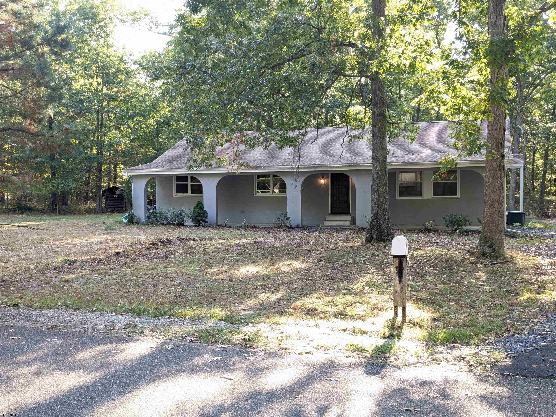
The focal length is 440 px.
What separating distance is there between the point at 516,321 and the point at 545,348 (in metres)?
1.17

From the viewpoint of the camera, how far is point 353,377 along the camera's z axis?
3.81 metres

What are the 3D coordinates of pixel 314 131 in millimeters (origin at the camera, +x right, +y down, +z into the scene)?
(1812, -3825, 21844)

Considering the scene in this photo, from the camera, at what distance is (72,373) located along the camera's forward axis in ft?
12.7

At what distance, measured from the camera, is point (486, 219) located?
1024cm

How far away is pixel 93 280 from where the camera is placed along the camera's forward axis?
855cm

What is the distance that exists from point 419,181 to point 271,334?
565 inches

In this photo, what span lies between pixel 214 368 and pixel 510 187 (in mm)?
26077

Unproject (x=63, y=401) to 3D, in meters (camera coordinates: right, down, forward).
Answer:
(-1.61, 1.45, 3.32)

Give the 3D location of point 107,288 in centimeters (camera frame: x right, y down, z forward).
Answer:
(-303, 142, 785)

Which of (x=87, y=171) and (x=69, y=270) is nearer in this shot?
(x=69, y=270)

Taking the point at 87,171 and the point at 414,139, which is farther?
the point at 87,171

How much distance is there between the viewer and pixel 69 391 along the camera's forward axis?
350 centimetres

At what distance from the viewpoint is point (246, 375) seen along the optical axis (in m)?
3.85

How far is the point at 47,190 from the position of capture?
27641 millimetres

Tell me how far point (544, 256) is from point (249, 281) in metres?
7.36

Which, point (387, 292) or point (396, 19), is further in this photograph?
point (396, 19)

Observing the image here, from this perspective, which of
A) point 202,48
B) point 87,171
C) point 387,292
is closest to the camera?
point 387,292

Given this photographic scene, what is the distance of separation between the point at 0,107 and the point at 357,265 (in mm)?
7681

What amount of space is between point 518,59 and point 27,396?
894cm

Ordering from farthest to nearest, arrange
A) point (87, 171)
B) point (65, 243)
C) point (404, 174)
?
1. point (87, 171)
2. point (404, 174)
3. point (65, 243)

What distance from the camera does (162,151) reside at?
32.6m

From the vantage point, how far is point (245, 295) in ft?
24.1
